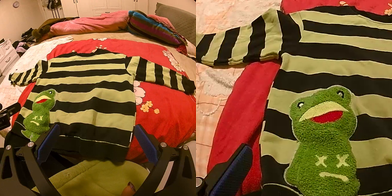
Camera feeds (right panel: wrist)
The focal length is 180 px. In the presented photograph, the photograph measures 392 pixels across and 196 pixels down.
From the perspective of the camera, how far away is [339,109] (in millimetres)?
256

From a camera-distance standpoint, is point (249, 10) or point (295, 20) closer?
point (295, 20)

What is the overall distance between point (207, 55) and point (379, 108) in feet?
1.37

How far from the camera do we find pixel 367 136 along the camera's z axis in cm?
24.7

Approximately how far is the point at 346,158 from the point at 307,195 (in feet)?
0.23

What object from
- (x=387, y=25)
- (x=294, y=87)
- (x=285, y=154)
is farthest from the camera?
(x=387, y=25)

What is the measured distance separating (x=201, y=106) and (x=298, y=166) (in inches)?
9.56

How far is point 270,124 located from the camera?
10.11 inches

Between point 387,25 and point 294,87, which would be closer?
point 294,87

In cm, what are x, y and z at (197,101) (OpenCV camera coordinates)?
(-20.9, 0.8, 34.2)

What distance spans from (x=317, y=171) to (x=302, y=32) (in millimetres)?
300

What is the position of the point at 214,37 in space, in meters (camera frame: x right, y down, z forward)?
(-0.236, -0.171, 0.459)

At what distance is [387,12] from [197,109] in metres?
0.54

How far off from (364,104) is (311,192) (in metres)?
0.17

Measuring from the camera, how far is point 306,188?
0.19 m

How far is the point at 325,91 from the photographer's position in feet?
0.91

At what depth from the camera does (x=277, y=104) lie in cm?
28.3

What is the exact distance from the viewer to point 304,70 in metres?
0.32

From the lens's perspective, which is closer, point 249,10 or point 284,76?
point 284,76

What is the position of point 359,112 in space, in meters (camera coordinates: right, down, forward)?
(0.105, 0.023, 0.272)

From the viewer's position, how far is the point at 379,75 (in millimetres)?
303

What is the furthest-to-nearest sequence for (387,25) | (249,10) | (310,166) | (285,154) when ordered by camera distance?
1. (249,10)
2. (387,25)
3. (285,154)
4. (310,166)

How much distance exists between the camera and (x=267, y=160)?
0.682 feet
